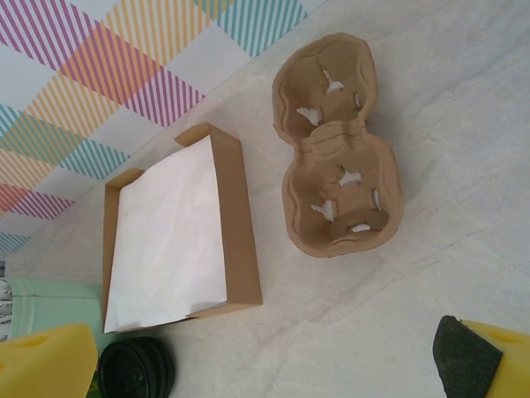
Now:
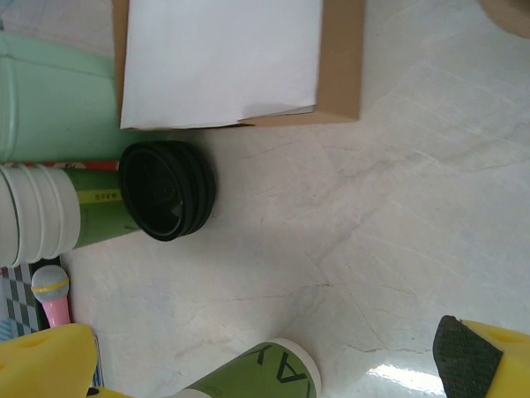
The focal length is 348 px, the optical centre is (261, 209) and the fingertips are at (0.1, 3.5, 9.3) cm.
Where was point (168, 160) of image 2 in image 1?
[137, 351]
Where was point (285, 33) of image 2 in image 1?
[208, 261]
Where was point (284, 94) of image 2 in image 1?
[212, 296]
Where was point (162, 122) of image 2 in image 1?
[135, 324]
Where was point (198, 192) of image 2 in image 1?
[160, 374]
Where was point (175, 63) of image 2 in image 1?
[144, 284]
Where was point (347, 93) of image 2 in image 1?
[250, 290]
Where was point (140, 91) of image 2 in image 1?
[119, 305]
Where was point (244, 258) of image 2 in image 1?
out of view
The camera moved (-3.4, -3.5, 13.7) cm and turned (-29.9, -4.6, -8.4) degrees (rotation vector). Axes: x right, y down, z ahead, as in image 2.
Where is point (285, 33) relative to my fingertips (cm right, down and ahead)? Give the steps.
In image 1: (208, 261)
Lens distortion: small
Corrected for the turn = (208, 261) rotated by (29.9, 4.6, 8.4) degrees = (241, 67)
Disparity in x = 241 - 285 = -44 px
Pixels from centre = 241 - 261 = -20 px
Depth = (focal length · move right - pixels from centre · move ahead) / disparity = (348 · (-3.4) - (-20) · 13.7) / (-44) = (-1183.2 - (-274)) / (-44) = -909.2 / (-44) = 20.7 cm
Right of the camera = (x - centre x) · depth / focal length = (285 - 261) · 20.7 / 348 = 1.4 cm
Down from the camera = (y - centre y) · depth / focal length = (33 - 209) · 20.7 / 348 = -10.5 cm
From the fingertips = (right, down, depth) - fingertips = (1.4, -10.5, 20.7) - (0.1, 3.5, 9.3) = (1.3, -14.0, 11.4) cm
Between the fingers? no
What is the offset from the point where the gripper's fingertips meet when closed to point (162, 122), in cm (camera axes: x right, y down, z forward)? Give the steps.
In image 1: (135, 324)
Lens distortion: small
Corrected for the turn = (135, 324) rotated by (29.9, 4.6, 8.4) degrees = (167, 121)
Disparity in x = 167 - 162 = 5 px, too small to triangulate
Depth by eye ≈ 28.6 cm
Right of the camera = (x - centre x) · depth / focal length = (162 - 261) · 28.6 / 348 = -8.1 cm
Down from the camera = (y - centre y) · depth / focal length = (122 - 209) · 28.6 / 348 = -7.2 cm
From the fingertips = (right, down, depth) - fingertips = (-8.1, -7.2, 28.6) - (0.1, 3.5, 9.3) = (-8.2, -10.7, 19.3) cm
Between the fingers? no
